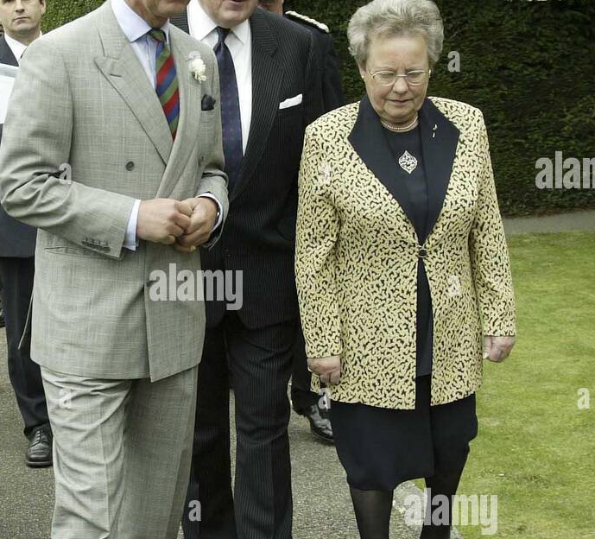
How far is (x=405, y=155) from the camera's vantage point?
4767 millimetres

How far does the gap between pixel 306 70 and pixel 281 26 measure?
0.61 ft

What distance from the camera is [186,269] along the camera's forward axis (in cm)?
417

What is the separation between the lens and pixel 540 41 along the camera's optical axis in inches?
576

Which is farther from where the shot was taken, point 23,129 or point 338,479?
point 338,479

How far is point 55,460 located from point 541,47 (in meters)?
11.6

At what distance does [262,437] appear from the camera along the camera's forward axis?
16.1 feet

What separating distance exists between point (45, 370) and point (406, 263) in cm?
138

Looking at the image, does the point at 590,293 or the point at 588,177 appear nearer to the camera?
the point at 590,293

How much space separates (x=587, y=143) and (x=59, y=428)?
11588 millimetres

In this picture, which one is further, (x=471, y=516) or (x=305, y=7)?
(x=305, y=7)

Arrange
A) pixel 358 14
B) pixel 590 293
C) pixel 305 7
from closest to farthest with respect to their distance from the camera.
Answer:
1. pixel 358 14
2. pixel 590 293
3. pixel 305 7

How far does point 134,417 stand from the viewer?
421 centimetres

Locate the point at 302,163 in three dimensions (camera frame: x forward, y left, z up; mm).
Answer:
(4821, -17, 379)

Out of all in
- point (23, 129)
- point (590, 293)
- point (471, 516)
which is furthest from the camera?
point (590, 293)

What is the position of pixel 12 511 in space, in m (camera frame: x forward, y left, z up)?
(6.10, 1.33, -1.13)

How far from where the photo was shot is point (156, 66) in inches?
162

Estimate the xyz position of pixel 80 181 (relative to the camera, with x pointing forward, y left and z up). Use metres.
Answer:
(4.02, 0.66, 0.27)

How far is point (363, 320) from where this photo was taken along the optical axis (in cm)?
478

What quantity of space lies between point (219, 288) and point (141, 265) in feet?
2.72

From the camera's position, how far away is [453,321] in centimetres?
482

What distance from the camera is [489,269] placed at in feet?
16.2

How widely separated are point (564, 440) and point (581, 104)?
8.02 meters
